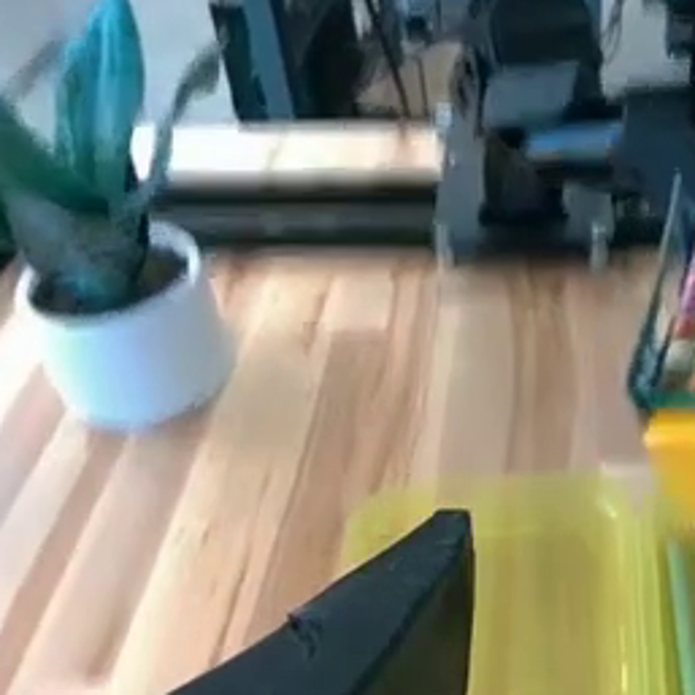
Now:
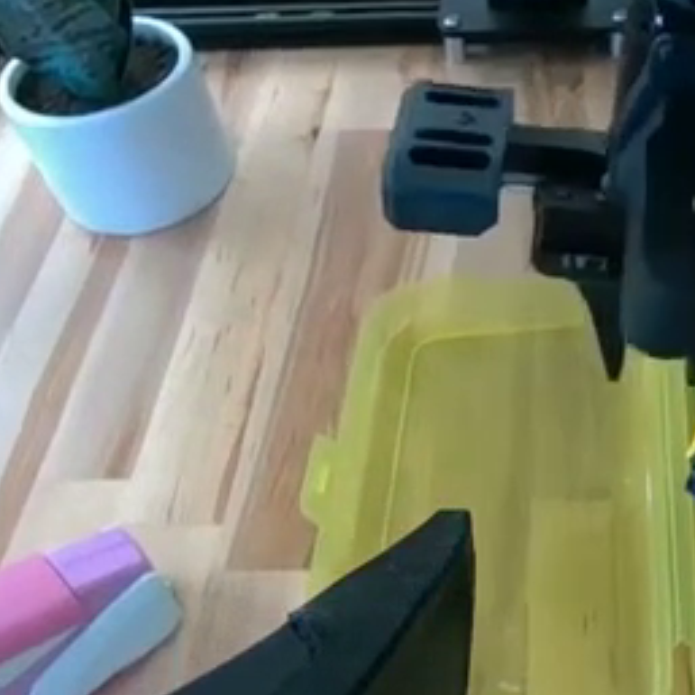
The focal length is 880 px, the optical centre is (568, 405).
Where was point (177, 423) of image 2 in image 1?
[159, 622]
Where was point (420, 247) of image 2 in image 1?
[406, 452]
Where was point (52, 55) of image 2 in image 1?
[73, 270]
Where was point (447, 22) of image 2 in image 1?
[439, 230]
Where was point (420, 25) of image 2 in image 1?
[414, 237]
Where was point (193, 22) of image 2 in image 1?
[204, 229]
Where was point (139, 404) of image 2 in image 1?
[123, 601]
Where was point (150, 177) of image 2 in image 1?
[151, 372]
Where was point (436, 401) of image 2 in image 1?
hidden
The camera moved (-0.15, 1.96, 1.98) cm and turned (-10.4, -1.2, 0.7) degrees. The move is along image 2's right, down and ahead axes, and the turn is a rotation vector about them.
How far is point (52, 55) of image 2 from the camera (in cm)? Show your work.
In image 1: (73, 270)
Lens distortion: too large to triangulate
Estimated depth ≈ 40.7 cm
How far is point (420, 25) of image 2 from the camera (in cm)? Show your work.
In image 1: (414, 237)
Lens distortion: small
With the camera's turn undone = (414, 237) rotated by (10.4, 1.2, -0.7) degrees = (422, 66)
Disparity in y = 66 − 25 = 41 px
Pixels from centre = 66 − 405 = -339 px
Depth = (focal length × move down − pixels from centre × move ahead) / disparity = (880 × 1.96 − (-339) × 1.98) / 41 = (1724.8 − (-671.22)) / 41 = 2396.02 / 41 = 58.4 cm
